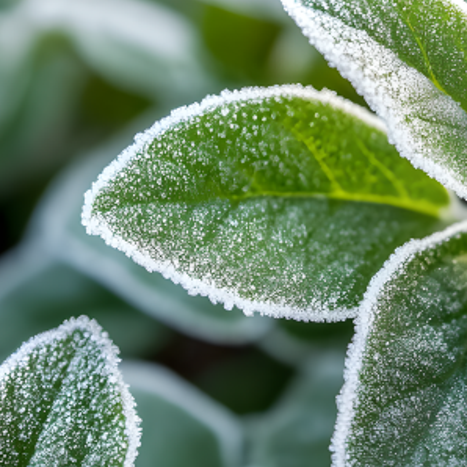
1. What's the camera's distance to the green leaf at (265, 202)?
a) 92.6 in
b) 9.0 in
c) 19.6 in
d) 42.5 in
b
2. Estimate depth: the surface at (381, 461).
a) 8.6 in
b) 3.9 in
a
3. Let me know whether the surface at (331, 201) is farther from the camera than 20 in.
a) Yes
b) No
b
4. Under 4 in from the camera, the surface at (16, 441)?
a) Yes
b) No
b
